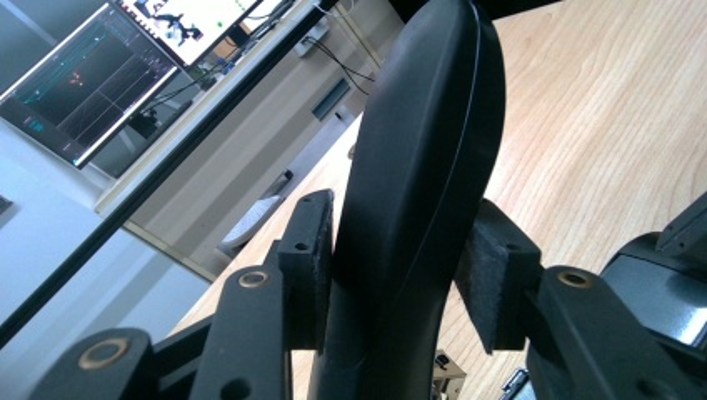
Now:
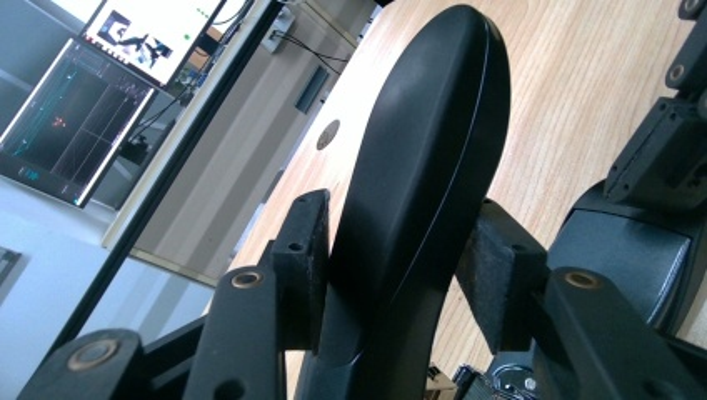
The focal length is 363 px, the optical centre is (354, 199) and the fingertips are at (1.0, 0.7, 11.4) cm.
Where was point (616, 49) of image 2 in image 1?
[664, 123]
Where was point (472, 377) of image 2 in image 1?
[521, 387]
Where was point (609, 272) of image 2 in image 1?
[646, 311]
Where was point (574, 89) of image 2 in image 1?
[621, 150]
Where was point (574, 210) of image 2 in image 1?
[619, 255]
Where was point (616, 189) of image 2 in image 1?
[669, 245]
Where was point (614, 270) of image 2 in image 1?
[651, 310]
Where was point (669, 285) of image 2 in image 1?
[704, 331]
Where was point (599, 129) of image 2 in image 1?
[643, 189]
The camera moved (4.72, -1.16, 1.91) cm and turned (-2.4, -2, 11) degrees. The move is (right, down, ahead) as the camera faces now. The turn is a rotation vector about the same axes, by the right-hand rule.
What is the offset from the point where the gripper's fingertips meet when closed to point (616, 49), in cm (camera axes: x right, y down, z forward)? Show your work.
Match in image 1: (664, 123)
Lens distortion: small
With the camera's turn undone = (664, 123) rotated by (2.4, 2, -11) degrees = (668, 43)
Shift in x = 668 - 616 = 52 px
Pixels from centre = 668 - 354 = 314 px
Depth = (focal length · move right - pixels from centre · move ahead) / shift = (363 · 4.72 - 314 · 1.91) / 52 = (1713.36 - 599.74) / 52 = 1113.62 / 52 = 21.4 cm
Right of the camera ≈ 15.6 cm
Down from the camera ≈ -8.9 cm
Offset = (right, down, depth) - fingertips = (15.6, -8.9, 21.4) - (1.0, 0.7, 11.4) = (14.6, -9.6, 10.0) cm
Between the fingers? no
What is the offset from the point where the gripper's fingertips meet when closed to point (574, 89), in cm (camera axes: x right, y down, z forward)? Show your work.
Match in image 1: (621, 150)
Lens distortion: small
With the camera's turn undone = (621, 150) rotated by (2.4, 2, -11) degrees = (627, 80)
Shift in x = 627 - 574 = 53 px
Pixels from centre = 627 - 354 = 273 px
Depth = (focal length · move right - pixels from centre · move ahead) / shift = (363 · 4.72 - 273 · 1.91) / 53 = (1713.36 - 521.43) / 53 = 1191.93 / 53 = 22.5 cm
Right of the camera ≈ 13.8 cm
Down from the camera ≈ -6.9 cm
Offset = (right, down, depth) - fingertips = (13.8, -6.9, 22.5) - (1.0, 0.7, 11.4) = (12.8, -7.6, 11.1) cm
Between the fingers? no
